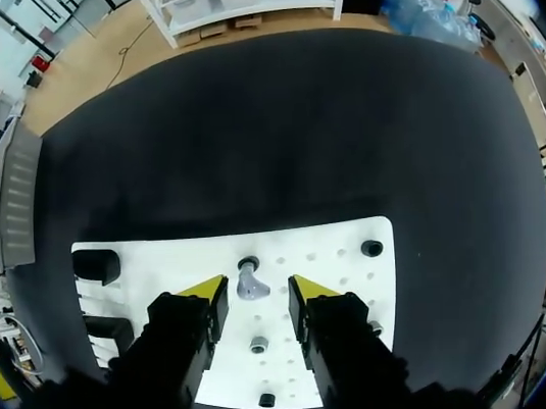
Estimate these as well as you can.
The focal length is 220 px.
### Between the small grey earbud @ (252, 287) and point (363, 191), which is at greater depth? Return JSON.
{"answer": "point (363, 191)"}

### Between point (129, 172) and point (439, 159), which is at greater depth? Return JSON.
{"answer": "point (129, 172)"}

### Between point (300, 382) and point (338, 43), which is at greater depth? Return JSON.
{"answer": "point (338, 43)"}

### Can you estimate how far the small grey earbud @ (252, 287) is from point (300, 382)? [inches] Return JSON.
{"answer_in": 4.0}

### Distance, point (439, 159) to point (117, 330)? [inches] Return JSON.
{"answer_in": 11.8}

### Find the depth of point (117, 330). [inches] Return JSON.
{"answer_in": 4.5}

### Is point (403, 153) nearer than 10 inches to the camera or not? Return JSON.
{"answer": true}

